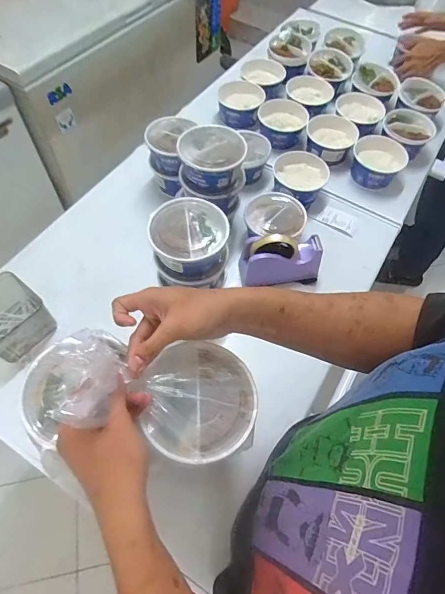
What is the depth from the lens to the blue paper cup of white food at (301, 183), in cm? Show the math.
Opposite edges: (275, 160), (322, 188)
Physical size parallel to the image plane: about 13.0 cm
Size in the image = sqrt((322 - 275)^2 + (188 - 160)^2) = 55 px
Focal length: about 380 px
Depth = focal length * physical size / size in the image = 380 * 13.0 / 55 = 89.8 cm
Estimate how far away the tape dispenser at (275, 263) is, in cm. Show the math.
Opposite edges: (238, 262), (322, 257)
Physical size parallel to the image plane: about 16.5 cm
Size in the image = sqrt((322 - 238)^2 + (262 - 257)^2) = 84 px
Depth = focal length * physical size / size in the image = 380 * 16.5 / 84 = 74.6 cm
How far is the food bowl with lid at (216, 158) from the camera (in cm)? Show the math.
Opposite edges: (177, 151), (247, 151)
Physical size parallel to the image plane: about 13.5 cm
Size in the image = 247 - 177 = 70 px
Depth = focal length * physical size / size in the image = 380 * 13.5 / 70 = 73.3 cm
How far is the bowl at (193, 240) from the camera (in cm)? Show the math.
Opposite edges: (188, 197), (188, 284)
Physical size parallel to the image plane: about 14.6 cm
Size in the image = 284 - 197 = 87 px
Depth = focal length * physical size / size in the image = 380 * 14.6 / 87 = 63.8 cm
